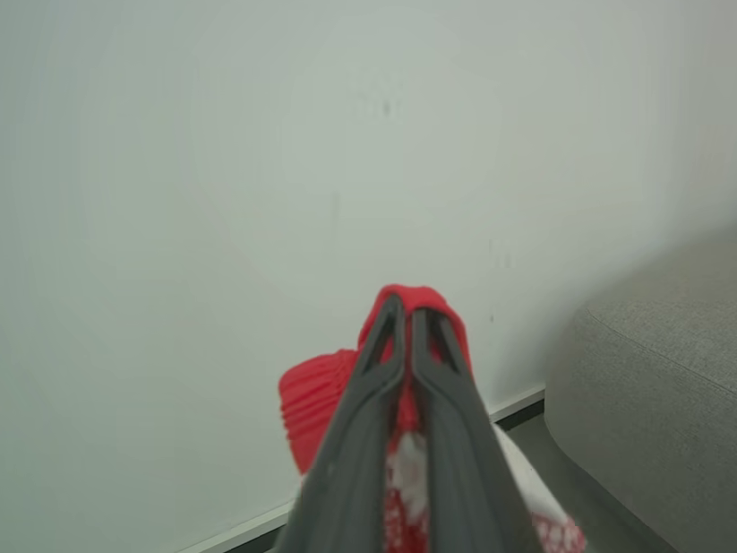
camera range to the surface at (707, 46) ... 0.671 meters
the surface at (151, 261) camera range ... 0.459 meters
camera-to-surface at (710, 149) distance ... 0.771 meters
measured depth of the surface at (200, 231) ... 0.469 meters
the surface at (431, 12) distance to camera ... 0.488 meters
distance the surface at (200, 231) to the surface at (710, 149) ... 0.898 meters
